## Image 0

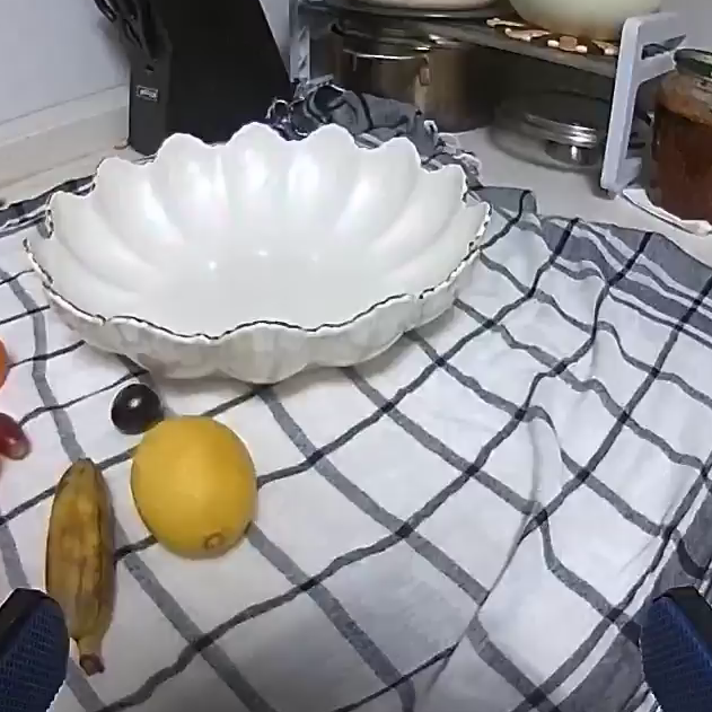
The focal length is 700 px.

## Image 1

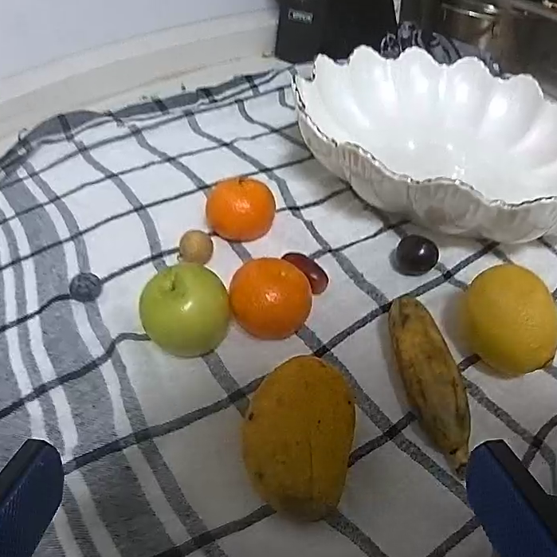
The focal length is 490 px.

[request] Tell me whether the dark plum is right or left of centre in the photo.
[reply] right
